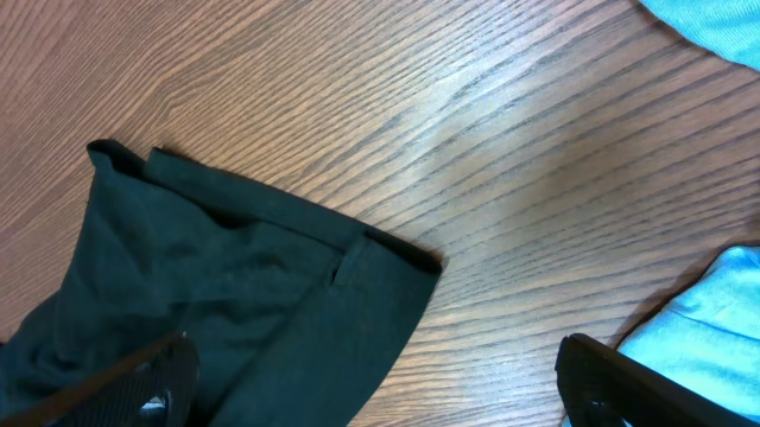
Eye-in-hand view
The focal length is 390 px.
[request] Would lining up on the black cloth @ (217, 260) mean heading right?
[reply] No
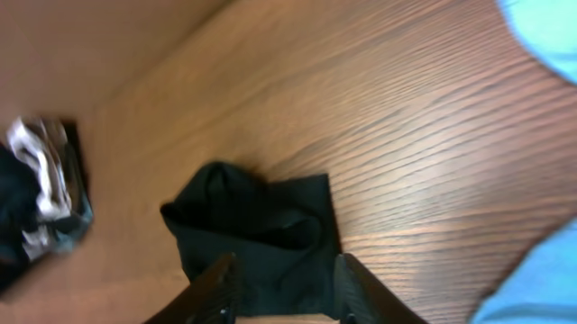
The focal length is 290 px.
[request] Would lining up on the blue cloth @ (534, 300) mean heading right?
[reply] Yes
